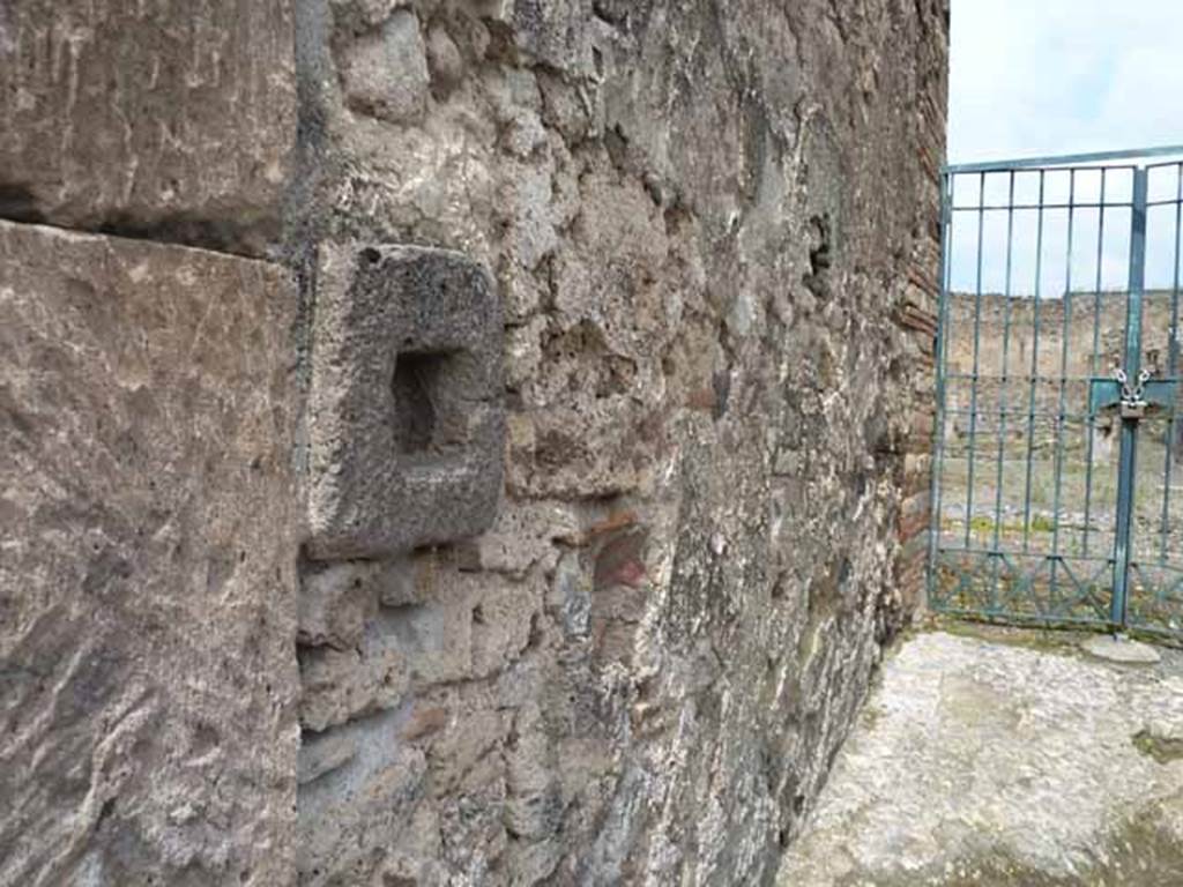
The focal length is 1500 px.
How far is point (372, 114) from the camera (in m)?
1.773
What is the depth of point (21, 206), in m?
1.406
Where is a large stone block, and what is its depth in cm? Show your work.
Position in the image: (402, 400)
Opposite edges: (395, 551), (411, 248)
Apparent size = sqrt((411 - 395)^2 + (551 - 248)^2) = 303 px
Actual size ≈ 36.1 cm
Depth = focal length * actual size / apparent size = 1500 * 36.1 / 303 = 178.7 cm
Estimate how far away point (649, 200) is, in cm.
242.9
